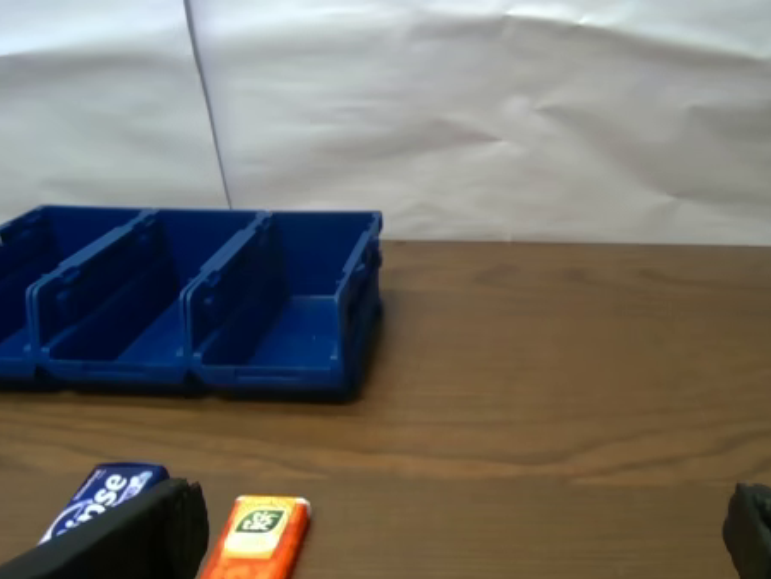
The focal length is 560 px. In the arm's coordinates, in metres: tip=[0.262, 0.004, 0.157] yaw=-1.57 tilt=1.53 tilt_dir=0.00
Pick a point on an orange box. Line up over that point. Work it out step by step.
Orange box: at (254, 549)
Spot straight below the gripper: below the image
Offset right in the image ≈ -0.105 m
Offset up in the image ≈ 0.099 m
Image right, in the arm's axes = (cos(yaw), sin(yaw)) = (cos(-1.57), sin(-1.57)) = (0.001, -1.000)
Image up, in the arm's axes = (-sin(yaw), cos(yaw)) = (1.000, 0.001)
Move = offset right × image right + offset up × image up = -0.105 × (0.001, -1.000) + 0.099 × (1.000, 0.001) = (0.099, 0.105) m
Goal = tip + move = (0.262, 0.004) + (0.099, 0.105) = (0.361, 0.109) m
Distance to move = √(0.099² + 0.105²) = 0.144 m
Lined up already (within 0.02 m)? 0.144 ≥ 0.02, so no
